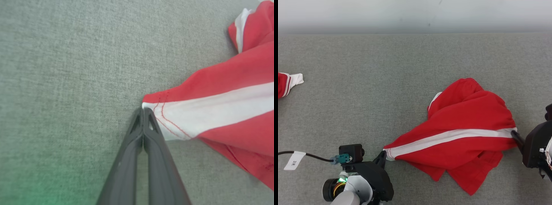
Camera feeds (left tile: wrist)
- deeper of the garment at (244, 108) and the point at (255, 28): point at (255, 28)
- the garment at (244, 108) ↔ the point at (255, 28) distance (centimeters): 9
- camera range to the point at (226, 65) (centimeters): 11
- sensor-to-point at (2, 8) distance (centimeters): 8
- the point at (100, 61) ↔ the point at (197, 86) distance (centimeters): 8
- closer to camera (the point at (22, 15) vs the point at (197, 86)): point at (22, 15)
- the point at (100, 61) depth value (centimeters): 10
